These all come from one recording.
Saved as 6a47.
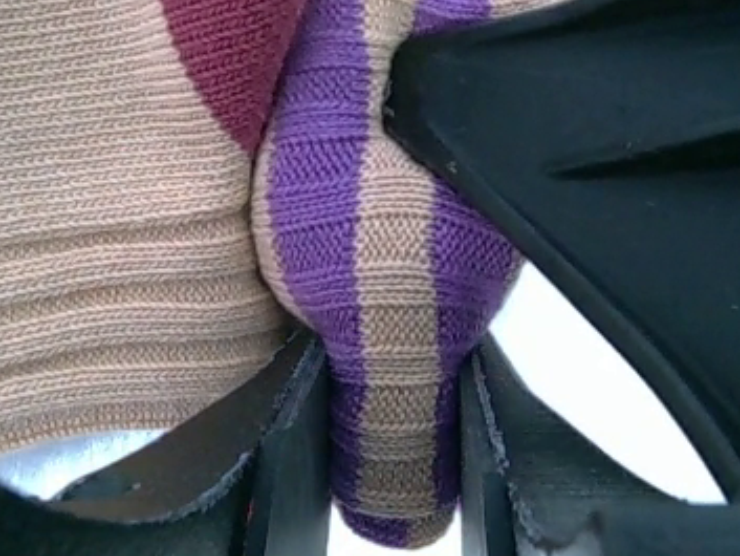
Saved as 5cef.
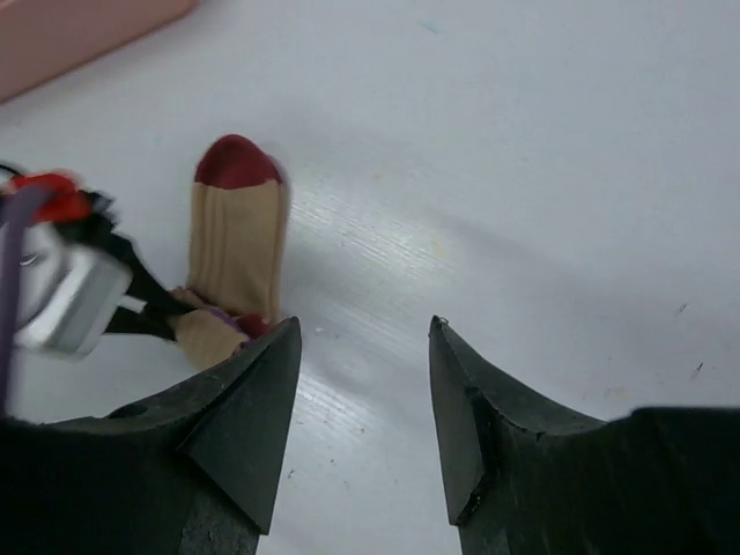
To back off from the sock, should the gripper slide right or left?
Right.
